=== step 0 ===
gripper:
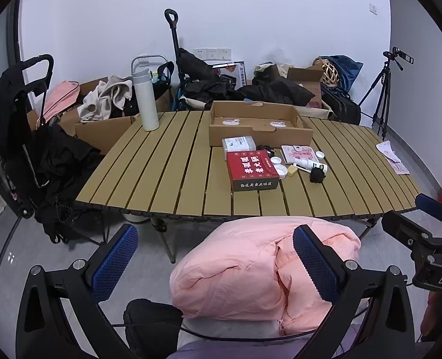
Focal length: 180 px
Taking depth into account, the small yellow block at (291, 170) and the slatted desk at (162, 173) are 12.9 inches apart.
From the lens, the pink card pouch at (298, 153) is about 19.1 inches away.
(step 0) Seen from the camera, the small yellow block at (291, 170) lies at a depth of 17.3 inches.
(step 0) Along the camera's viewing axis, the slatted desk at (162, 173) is 17.9 inches out.
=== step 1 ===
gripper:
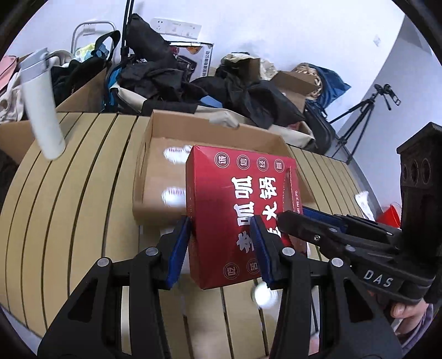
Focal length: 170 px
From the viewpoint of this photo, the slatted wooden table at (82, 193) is 8.8 inches away.
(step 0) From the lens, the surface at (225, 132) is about 19.6 inches away.
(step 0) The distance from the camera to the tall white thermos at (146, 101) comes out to 21.6 inches.
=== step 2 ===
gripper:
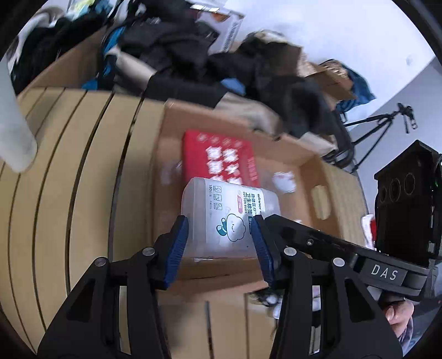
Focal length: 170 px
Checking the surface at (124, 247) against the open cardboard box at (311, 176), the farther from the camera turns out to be the open cardboard box at (311, 176).
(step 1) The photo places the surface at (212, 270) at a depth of 4.0 inches.
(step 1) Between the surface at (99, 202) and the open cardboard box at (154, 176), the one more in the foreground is the surface at (99, 202).
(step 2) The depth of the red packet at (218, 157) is 8.9 inches.
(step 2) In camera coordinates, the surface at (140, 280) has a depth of 2.1 inches.
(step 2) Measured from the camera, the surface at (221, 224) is 4.3 inches away.
